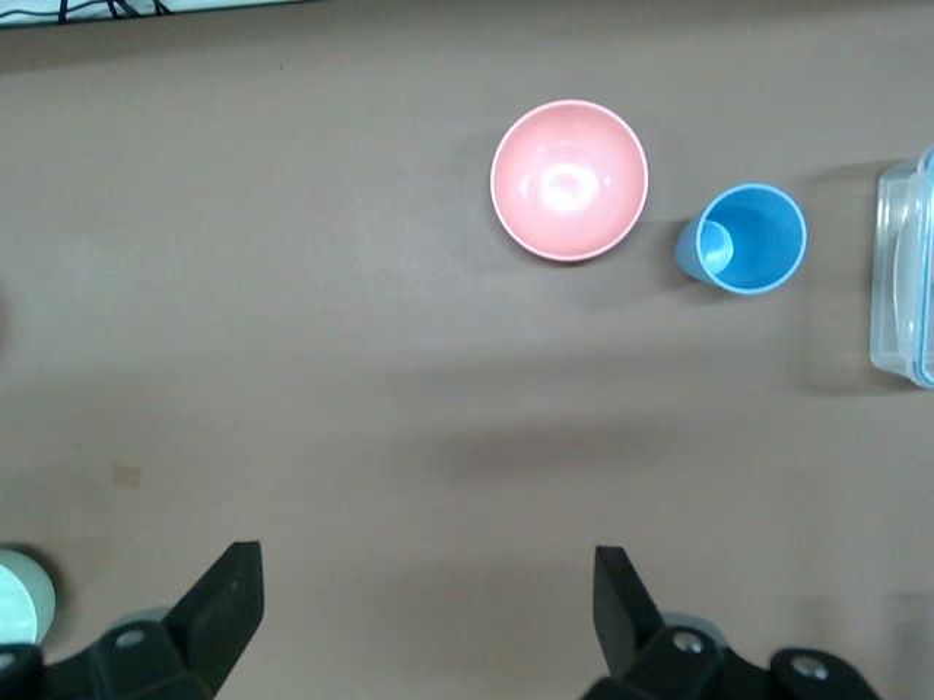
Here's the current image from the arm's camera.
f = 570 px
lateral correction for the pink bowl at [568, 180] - Right 106 mm
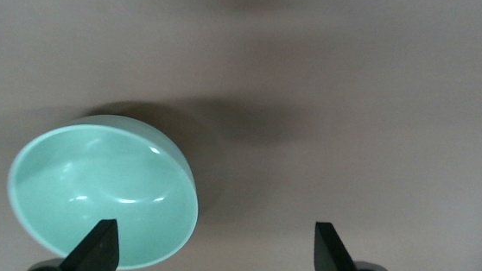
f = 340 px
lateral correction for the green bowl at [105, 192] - Left 108 mm
